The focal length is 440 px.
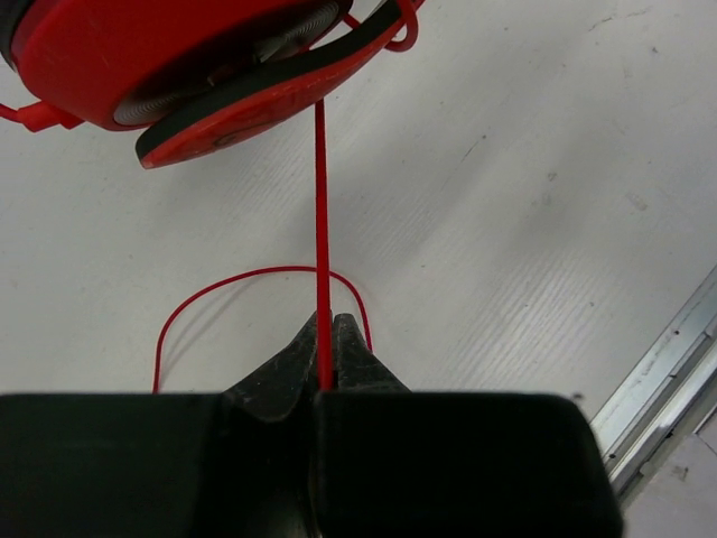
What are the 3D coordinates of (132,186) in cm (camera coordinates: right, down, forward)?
(-15.0, -6.0, 30.2)

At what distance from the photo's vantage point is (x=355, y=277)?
0.280 m

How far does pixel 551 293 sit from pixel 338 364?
21.1cm

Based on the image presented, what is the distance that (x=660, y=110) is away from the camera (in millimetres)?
266

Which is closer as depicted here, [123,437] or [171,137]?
[123,437]

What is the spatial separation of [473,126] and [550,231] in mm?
82

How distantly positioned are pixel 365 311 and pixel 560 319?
0.118m

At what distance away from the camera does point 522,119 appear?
0.276m

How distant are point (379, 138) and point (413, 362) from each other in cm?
14.5

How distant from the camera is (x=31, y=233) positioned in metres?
0.308

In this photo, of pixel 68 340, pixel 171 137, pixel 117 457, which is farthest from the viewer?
pixel 68 340

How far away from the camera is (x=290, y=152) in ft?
0.956

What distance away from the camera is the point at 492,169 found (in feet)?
0.904

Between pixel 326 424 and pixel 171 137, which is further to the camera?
pixel 171 137

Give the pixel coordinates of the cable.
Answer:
[319,213]

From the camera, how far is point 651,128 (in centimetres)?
26.6

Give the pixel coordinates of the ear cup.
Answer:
[168, 56]

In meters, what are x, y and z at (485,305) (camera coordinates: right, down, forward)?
(0.083, 0.020, 0.270)

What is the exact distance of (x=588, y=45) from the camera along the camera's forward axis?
0.900 ft
